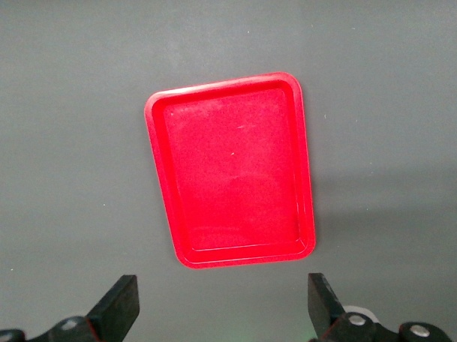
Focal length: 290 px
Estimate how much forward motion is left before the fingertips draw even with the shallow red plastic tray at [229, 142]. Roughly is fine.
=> About 37 centimeters
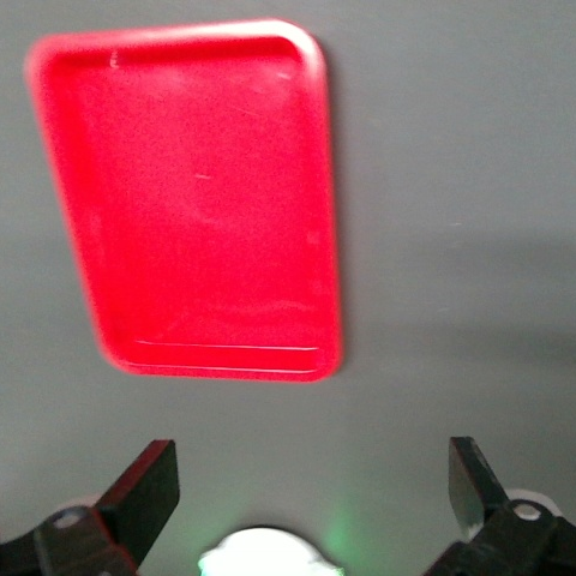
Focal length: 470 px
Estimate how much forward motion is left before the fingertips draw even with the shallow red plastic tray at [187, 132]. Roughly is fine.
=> About 29 centimeters
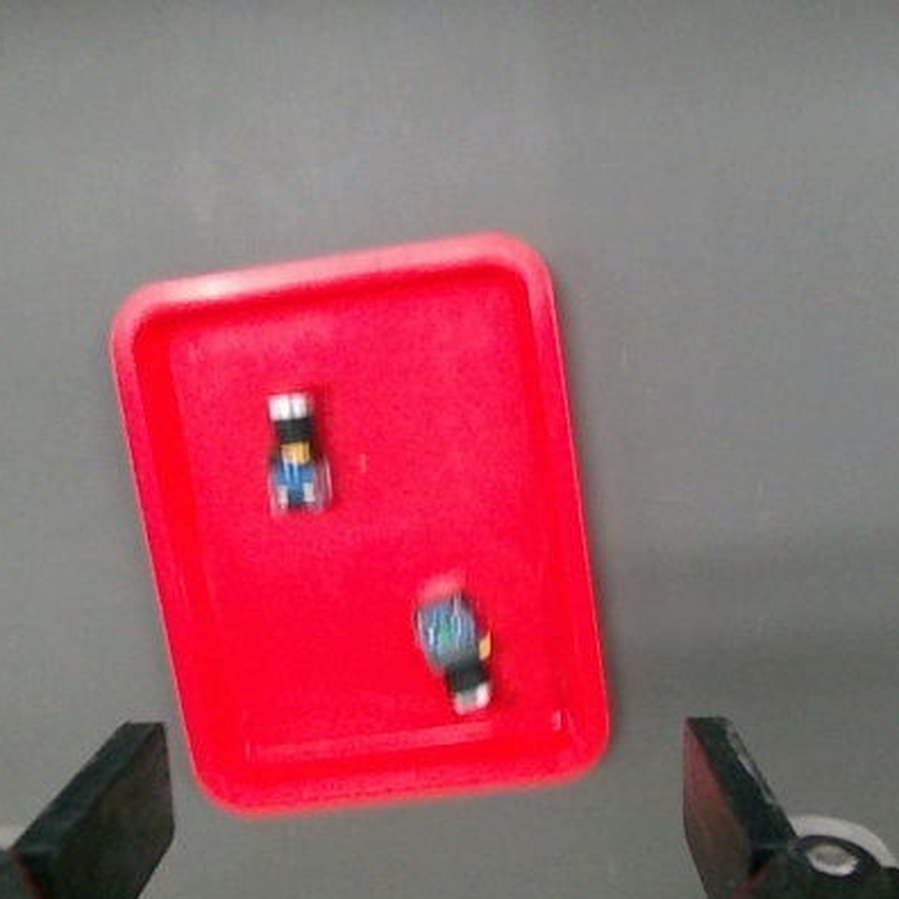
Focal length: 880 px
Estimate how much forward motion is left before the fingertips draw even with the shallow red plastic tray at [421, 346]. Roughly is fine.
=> About 39 centimeters
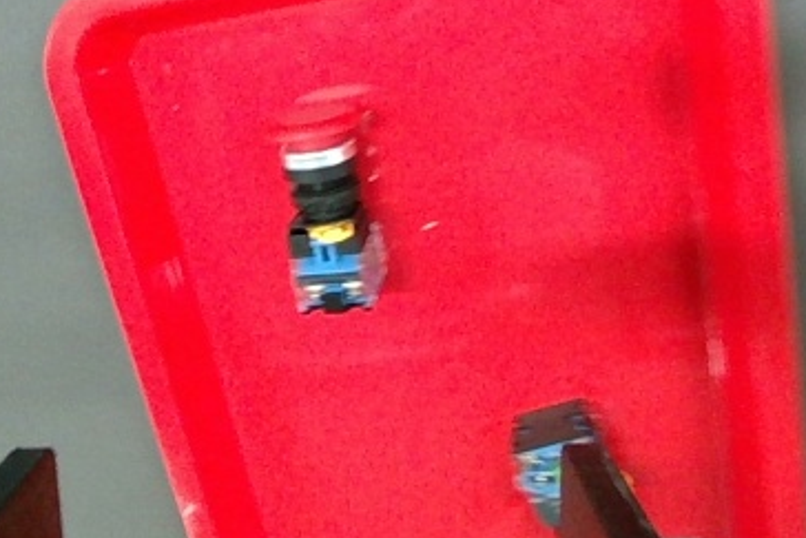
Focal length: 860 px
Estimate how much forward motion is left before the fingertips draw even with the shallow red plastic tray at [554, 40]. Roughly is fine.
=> About 17 centimeters
